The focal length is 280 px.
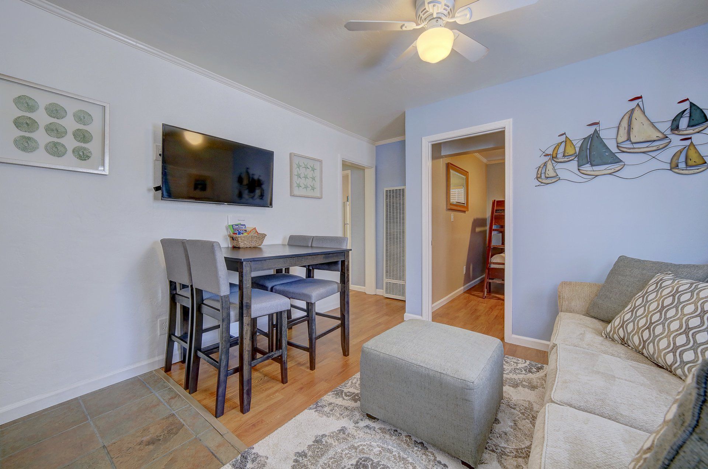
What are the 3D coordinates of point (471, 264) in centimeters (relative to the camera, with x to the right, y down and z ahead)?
(208, 53, 497)

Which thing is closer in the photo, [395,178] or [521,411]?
[521,411]

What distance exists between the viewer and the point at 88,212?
1.79m

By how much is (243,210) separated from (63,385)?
65.2 inches

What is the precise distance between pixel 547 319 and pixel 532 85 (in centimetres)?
206

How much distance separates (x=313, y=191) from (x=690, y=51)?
3197 millimetres

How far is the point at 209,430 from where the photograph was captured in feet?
4.86

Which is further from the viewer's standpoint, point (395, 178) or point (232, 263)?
point (395, 178)

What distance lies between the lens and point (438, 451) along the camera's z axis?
4.35 ft

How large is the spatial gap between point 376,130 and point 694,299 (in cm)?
331

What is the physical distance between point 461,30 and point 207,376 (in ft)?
9.84

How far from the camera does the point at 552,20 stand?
5.81 ft

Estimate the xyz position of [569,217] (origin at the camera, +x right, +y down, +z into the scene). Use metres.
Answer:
(1.80, -0.14, 2.33)

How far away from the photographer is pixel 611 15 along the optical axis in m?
1.74

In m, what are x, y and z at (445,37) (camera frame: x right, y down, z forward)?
(0.48, -1.05, 1.48)

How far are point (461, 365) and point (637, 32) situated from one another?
2.53 m

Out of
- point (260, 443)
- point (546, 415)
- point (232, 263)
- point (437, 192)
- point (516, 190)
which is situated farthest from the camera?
point (437, 192)

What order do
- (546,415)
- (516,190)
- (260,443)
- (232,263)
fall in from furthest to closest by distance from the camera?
(516,190) > (232,263) > (260,443) > (546,415)

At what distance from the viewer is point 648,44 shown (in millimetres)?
2014

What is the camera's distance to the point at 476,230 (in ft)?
17.2

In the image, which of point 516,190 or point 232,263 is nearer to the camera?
point 232,263

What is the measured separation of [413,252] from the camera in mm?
3170

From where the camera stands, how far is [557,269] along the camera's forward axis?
2385mm
